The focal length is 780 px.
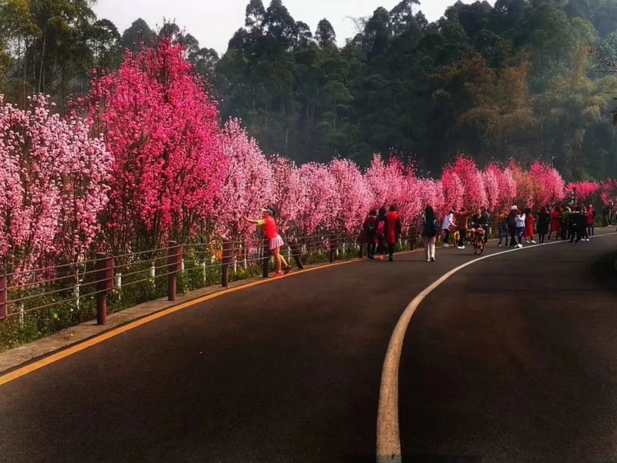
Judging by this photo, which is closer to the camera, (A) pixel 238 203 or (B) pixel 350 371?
(B) pixel 350 371

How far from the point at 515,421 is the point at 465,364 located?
227 centimetres

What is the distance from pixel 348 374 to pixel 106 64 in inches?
1992

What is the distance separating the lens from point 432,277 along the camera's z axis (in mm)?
20103

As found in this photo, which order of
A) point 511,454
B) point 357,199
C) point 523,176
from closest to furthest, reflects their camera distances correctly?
point 511,454 < point 357,199 < point 523,176

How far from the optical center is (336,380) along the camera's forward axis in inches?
304

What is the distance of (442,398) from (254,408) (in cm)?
170

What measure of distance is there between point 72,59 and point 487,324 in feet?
155

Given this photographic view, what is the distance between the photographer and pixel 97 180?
17.0 m

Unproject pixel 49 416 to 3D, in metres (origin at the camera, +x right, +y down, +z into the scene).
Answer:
(-2.12, 1.51, 6.35)

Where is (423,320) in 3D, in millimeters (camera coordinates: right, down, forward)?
(1766, 1365, 11936)

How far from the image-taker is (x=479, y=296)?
50.8 feet

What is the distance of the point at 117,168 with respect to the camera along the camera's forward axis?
59.5 feet

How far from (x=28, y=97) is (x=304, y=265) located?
13.8m

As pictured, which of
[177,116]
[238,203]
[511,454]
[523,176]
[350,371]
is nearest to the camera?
[511,454]

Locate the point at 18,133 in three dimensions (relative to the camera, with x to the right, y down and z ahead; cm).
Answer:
(-534, -180, 1430)

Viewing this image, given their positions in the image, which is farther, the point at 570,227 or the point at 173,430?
the point at 570,227

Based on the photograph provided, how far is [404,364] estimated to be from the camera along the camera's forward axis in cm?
850

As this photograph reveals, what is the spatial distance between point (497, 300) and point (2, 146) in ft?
31.6

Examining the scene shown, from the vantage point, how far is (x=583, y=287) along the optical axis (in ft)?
57.9

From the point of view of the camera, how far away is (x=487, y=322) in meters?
11.7

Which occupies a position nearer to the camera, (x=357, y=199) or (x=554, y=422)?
(x=554, y=422)

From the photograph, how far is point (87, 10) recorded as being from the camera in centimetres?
5366
